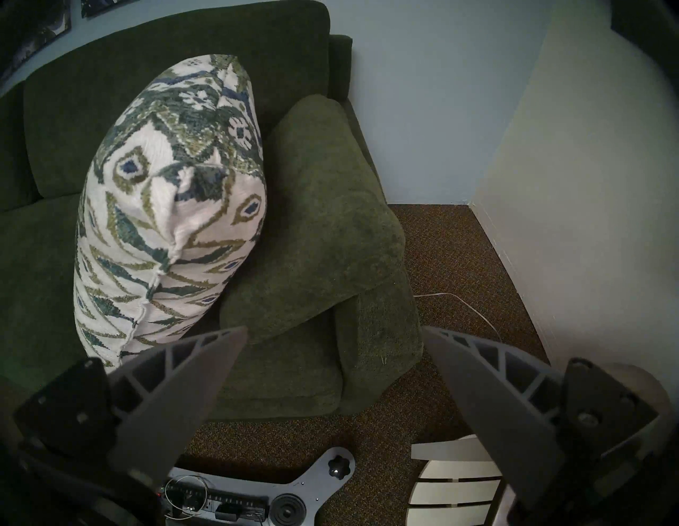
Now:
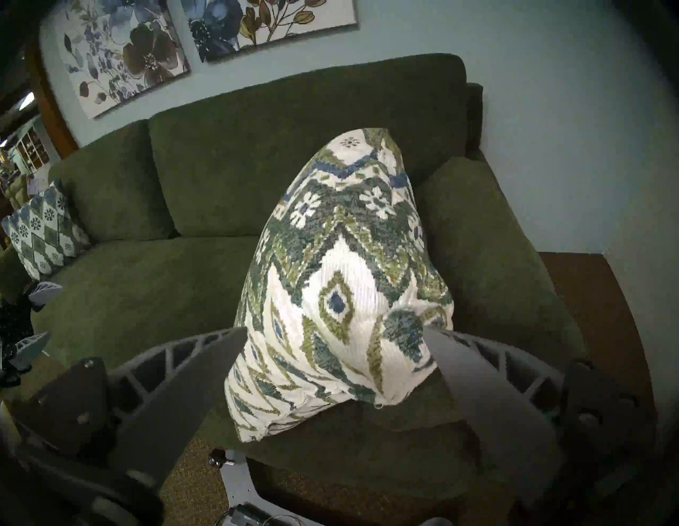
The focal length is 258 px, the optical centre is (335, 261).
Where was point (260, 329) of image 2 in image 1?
[84, 233]
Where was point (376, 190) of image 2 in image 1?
[201, 93]
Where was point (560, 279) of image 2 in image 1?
[427, 226]
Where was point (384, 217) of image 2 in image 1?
[199, 108]
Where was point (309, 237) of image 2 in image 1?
[123, 128]
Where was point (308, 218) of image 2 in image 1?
[128, 115]
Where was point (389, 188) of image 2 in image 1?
[218, 94]
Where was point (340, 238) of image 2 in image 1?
[148, 122]
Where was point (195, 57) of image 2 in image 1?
[77, 15]
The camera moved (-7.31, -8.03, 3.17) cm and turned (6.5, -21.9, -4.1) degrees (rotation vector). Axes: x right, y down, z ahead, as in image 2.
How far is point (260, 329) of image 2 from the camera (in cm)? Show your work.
Same point in image 1: (84, 233)
Lens distortion: too large to triangulate
Estimated depth ≈ 26.2 cm
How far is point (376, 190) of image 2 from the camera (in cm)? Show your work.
Same point in image 1: (201, 93)
Lens distortion: too large to triangulate
Estimated depth ≈ 27.2 cm
